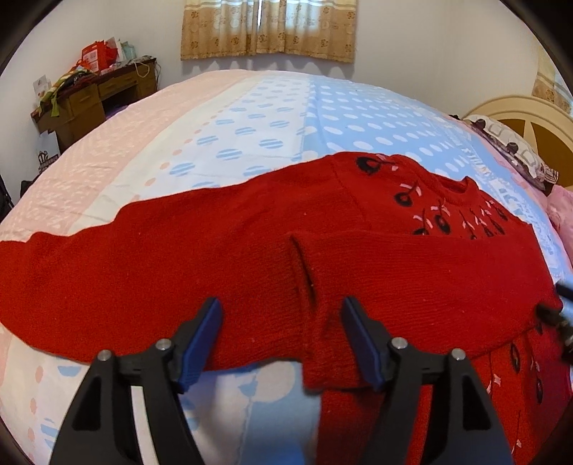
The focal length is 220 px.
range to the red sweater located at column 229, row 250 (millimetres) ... 141
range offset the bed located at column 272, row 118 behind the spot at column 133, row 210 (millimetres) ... 165
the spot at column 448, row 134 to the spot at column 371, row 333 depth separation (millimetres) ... 356
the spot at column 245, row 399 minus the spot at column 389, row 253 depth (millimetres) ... -54
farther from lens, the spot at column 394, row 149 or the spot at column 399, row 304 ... spot at column 394, row 149
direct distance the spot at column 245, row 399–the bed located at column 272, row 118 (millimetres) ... 369
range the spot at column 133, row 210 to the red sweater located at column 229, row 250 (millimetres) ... 99
